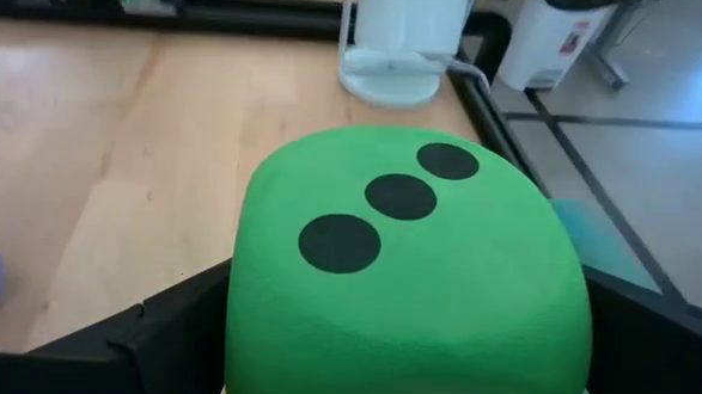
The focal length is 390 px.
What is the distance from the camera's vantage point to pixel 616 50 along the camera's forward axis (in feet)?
8.581

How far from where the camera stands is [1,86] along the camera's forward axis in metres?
0.319

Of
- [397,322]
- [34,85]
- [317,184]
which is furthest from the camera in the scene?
[34,85]

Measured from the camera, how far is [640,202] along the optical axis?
157.8cm

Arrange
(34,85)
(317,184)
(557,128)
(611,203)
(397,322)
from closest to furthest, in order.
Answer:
(397,322), (317,184), (34,85), (611,203), (557,128)

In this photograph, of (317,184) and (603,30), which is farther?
(603,30)

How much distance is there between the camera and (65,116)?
1.001ft

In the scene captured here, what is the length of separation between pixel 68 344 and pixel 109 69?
368 millimetres

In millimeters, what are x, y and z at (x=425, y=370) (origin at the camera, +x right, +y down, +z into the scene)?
(12, 29, 64)

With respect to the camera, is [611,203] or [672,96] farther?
[672,96]

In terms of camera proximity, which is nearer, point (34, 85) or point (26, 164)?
point (26, 164)

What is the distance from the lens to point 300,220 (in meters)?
0.080

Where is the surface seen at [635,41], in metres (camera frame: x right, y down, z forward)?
(2.050, -1.124, 2.767)

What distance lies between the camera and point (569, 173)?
5.417ft

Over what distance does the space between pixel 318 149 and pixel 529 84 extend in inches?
90.57

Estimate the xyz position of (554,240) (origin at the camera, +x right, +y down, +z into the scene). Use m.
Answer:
(0.044, 0.009, 0.082)

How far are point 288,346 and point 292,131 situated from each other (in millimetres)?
277

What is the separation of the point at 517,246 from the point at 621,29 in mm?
2966

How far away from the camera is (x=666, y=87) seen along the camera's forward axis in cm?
232.1

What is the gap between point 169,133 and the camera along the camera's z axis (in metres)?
0.307

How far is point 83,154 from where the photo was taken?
280 millimetres

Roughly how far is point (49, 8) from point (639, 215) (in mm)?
1856

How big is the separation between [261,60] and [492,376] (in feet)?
1.283
